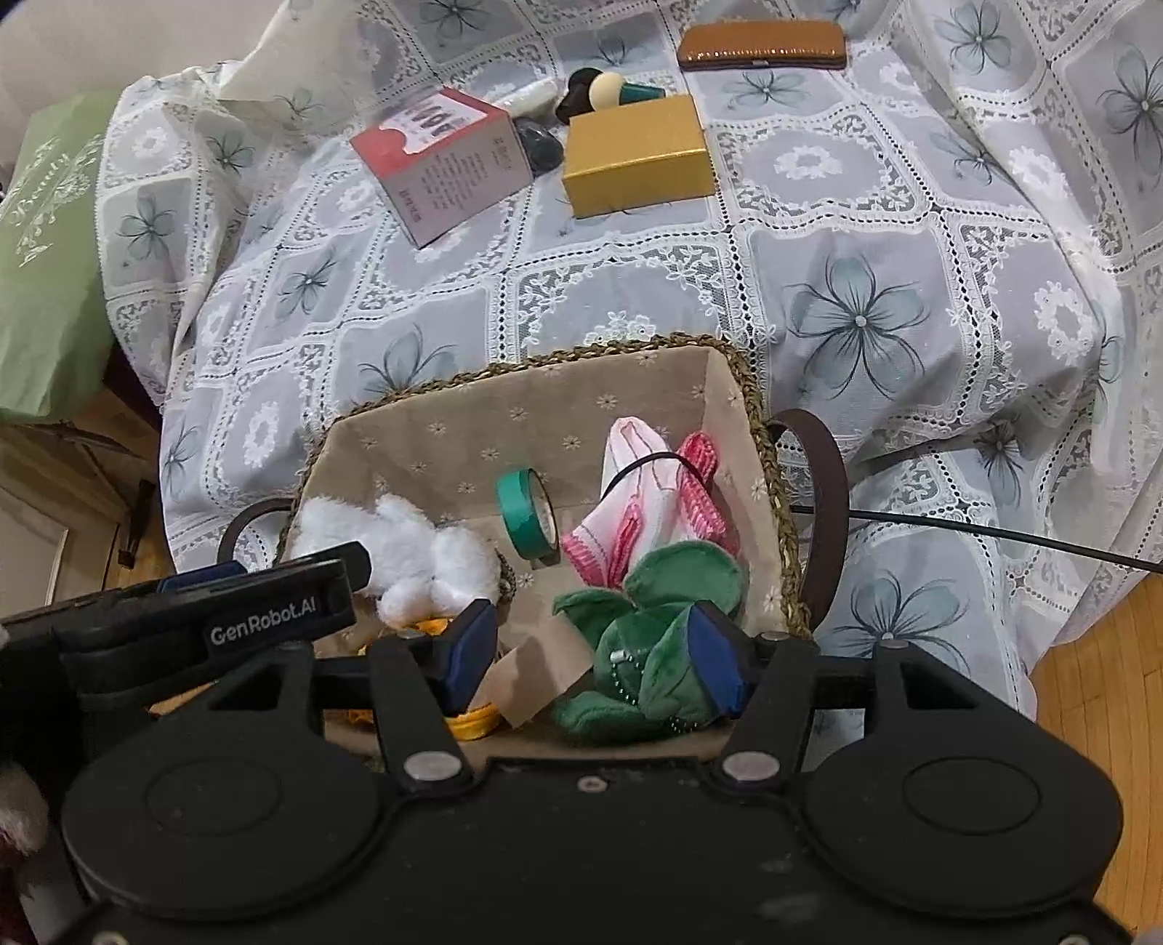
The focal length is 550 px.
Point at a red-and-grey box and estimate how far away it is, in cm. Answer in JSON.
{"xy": [445, 155], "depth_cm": 29.8}
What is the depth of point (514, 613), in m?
0.285
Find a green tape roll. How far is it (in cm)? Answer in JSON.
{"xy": [522, 500], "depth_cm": 27.2}
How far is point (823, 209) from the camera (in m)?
0.245
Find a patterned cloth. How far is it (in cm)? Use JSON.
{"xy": [927, 244], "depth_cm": 21.8}
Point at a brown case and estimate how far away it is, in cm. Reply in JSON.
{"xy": [736, 43], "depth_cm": 35.3}
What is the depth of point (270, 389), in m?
0.328
